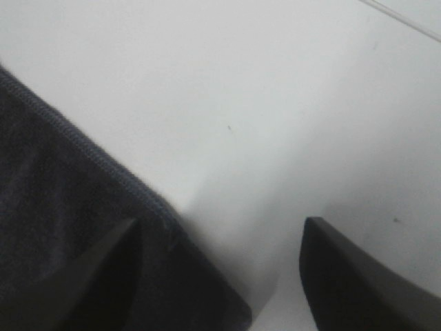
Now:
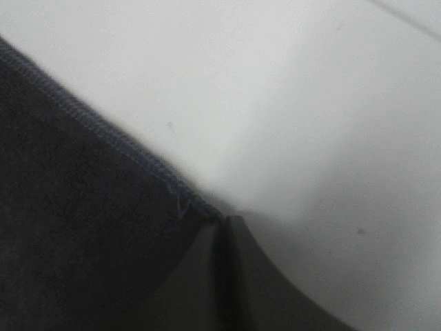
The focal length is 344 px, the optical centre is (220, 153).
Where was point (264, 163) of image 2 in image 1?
[306, 168]
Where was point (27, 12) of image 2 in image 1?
[113, 40]
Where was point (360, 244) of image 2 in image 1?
[389, 240]
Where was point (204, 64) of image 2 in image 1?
[256, 83]
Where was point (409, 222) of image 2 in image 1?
[434, 223]
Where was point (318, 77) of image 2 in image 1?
[354, 95]
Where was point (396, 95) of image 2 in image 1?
[425, 111]
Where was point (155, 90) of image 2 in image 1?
[215, 105]
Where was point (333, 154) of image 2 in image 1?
[367, 161]
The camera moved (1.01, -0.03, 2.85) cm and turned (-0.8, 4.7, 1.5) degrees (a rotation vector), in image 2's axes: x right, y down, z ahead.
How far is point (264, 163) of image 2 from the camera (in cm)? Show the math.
Same point in image 1: (306, 168)
Lens distortion: small
Without the rotation = (306, 168) rotated by (0.8, -4.7, -1.5) degrees = (277, 161)
Shift in x = 277 - 264 = 13 px
Pixels from centre = 277 - 220 = 57 px
Depth = (focal length * move right - pixels from centre * move ahead) / shift = (344 * 1.01 - 57 * 2.85) / 13 = (347.44 - 162.45) / 13 = 184.99 / 13 = 14.2 cm
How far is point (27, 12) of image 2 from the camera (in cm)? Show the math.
Same point in image 1: (113, 40)
Lens distortion: small
Without the rotation = (113, 40) rotated by (0.8, -4.7, -1.5) degrees = (77, 34)
Shift in x = 77 - 27 = 50 px
Pixels from centre = 77 - 220 = -143 px
Depth = (focal length * move right - pixels from centre * move ahead) / shift = (344 * 1.01 - (-143) * 2.85) / 50 = (347.44 - (-407.55)) / 50 = 754.99 / 50 = 15.1 cm
